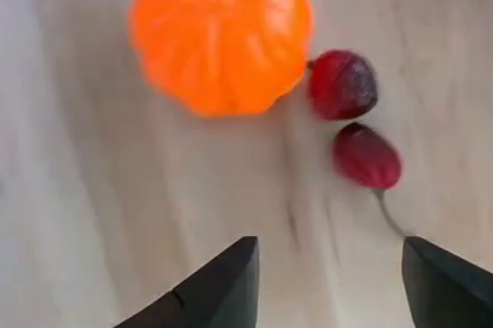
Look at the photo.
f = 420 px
What depth does the camera see the orange toy pumpkin at (222, 10) at? Answer in a sentence. The distance between the lens and the orange toy pumpkin at (222, 10) is 4.1 inches.
How should I move, left or right, to get my gripper in line with the orange toy pumpkin at (222, 10)? Answer in a sentence. With the gripper as reference, the orange toy pumpkin at (222, 10) sits to the left.
For alignment with the small dark-red cherry at (342, 78), how should the TCP move across and up or down in its own frame? Answer in a sentence. To center the small dark-red cherry at (342, 78) on the tool axis, the gripper moves 0.1 inches right and 1.6 inches up.
